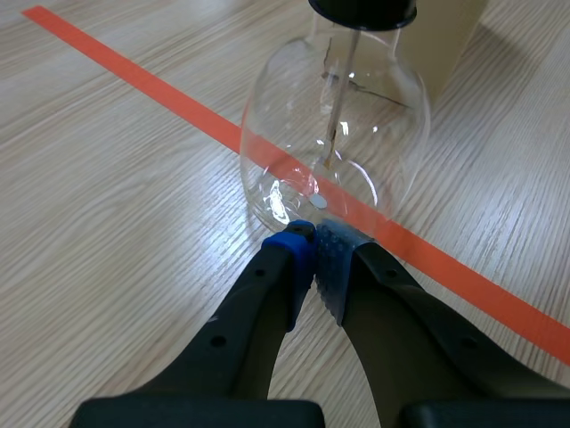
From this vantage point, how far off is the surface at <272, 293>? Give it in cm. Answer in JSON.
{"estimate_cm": 8.7}
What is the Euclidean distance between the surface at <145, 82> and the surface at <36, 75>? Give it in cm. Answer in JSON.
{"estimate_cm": 8.6}
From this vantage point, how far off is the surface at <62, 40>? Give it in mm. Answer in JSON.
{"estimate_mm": 301}
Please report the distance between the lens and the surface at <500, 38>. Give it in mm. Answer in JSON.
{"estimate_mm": 340}
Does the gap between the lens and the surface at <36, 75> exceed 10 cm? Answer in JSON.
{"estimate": true}
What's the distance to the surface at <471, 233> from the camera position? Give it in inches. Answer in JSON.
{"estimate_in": 8.4}
